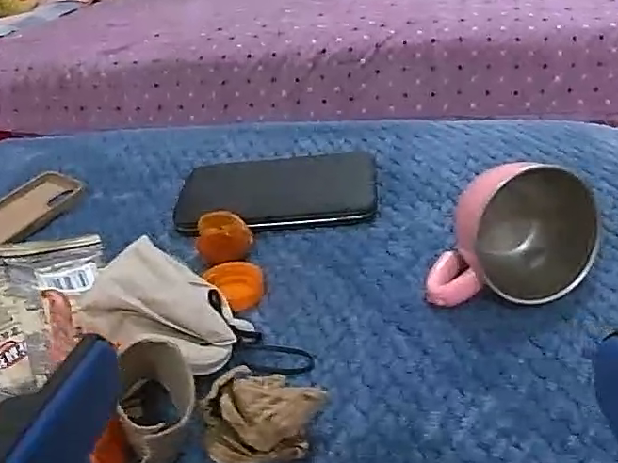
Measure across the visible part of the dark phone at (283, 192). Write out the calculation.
Real span ≈ 15.4 cm
Endpoints: (178, 200), (376, 186)
Span in the image = √((376 − 178)² + (200 − 186)²) = 198 px
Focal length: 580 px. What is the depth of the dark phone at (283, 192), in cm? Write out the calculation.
Distance from the camera = focal length × real span / span in the image = 580 × 15.4 / 198 = 45.1 cm
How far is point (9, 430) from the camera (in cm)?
7.2
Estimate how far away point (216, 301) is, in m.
0.310
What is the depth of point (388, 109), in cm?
107.1
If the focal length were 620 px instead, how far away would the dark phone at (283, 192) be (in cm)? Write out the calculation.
Distance from the camera = focal length × real span / span in the image = 620 × 15.4 / 198 = 48.2 cm
